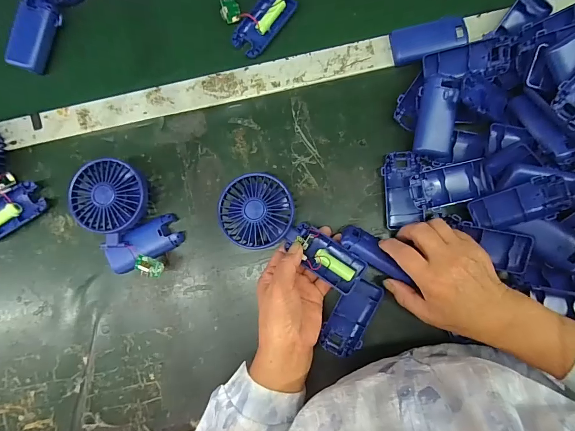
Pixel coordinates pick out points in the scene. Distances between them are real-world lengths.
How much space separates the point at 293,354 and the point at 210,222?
189 mm

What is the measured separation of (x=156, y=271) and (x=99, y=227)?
0.271 ft

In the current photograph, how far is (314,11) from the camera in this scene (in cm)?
59.1

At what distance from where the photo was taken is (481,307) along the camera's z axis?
1.060ft

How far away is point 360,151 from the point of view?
42.8 cm

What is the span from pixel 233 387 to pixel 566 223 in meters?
0.398

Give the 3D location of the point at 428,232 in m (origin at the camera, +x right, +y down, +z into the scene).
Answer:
(0.146, 0.018, 0.351)

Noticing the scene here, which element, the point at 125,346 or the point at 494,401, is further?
the point at 125,346

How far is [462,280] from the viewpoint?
327mm

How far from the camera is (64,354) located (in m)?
0.445

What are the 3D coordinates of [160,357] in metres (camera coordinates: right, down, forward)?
(-0.158, 0.178, 0.438)

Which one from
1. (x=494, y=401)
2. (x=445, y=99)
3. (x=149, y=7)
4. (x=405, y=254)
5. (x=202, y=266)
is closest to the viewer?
(x=494, y=401)

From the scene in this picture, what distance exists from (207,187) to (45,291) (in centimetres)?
24.5

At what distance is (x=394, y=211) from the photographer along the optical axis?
41.2 centimetres

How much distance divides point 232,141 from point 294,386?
297 millimetres

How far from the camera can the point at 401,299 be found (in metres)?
0.369

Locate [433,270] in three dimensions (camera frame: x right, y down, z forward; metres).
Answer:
(0.145, 0.055, 0.334)

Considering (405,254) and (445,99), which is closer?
(405,254)

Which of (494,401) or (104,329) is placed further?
(104,329)

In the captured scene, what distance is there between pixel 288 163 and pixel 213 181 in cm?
9.8

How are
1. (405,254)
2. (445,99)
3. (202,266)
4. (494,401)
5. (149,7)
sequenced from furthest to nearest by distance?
(149,7) → (202,266) → (445,99) → (405,254) → (494,401)

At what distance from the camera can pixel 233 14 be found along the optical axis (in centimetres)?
44.9

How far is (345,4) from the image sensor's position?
580mm
